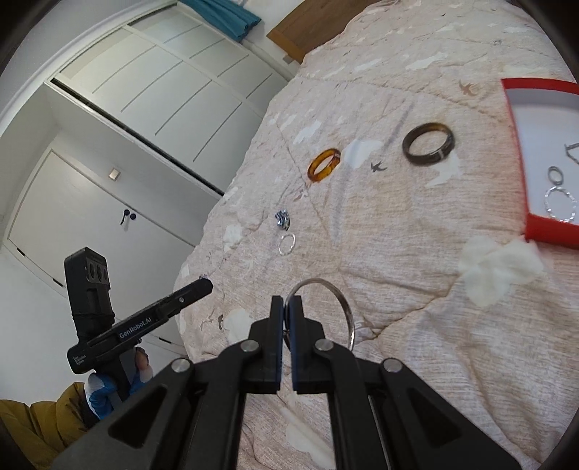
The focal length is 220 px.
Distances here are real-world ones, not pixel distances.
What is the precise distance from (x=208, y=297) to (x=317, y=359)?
1.539 feet

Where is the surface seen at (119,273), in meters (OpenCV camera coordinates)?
(-1.244, 0.222, 1.309)

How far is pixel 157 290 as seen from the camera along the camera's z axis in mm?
1504

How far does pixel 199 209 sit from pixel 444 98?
1493mm

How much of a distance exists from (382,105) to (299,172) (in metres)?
0.224

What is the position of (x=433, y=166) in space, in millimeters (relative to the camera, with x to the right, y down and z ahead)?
(166, -88, 200)

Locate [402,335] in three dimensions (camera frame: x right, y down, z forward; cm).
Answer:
(9.5, 7.5, 15.4)

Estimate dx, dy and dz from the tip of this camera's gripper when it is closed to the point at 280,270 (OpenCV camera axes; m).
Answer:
(-0.011, 0.005, 0.221)

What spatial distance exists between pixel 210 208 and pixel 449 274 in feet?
4.635

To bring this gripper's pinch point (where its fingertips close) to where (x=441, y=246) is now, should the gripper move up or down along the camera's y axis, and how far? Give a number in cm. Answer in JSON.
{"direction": "up", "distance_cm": 3.5}

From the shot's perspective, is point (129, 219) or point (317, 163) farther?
point (129, 219)

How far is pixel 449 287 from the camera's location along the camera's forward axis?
0.140m

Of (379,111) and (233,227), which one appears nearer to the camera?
(379,111)

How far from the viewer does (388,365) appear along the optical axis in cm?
6.3

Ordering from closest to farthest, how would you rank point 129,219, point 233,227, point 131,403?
point 131,403
point 233,227
point 129,219

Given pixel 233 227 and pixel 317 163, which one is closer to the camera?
pixel 317 163

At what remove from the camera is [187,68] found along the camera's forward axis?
109.0 cm

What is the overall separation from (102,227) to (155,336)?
3.066 ft

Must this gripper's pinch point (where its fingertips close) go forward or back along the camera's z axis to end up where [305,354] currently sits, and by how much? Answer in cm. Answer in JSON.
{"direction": "back", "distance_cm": 5.5}

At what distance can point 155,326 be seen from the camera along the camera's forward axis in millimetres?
149

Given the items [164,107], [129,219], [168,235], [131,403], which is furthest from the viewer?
[168,235]

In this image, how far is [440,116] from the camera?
21.4 centimetres

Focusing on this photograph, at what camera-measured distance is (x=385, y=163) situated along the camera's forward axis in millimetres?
263

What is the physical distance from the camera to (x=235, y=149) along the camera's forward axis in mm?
1325

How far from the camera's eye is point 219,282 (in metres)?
0.490

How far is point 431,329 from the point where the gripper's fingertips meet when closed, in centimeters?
11.5

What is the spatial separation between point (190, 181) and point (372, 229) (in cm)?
115.5
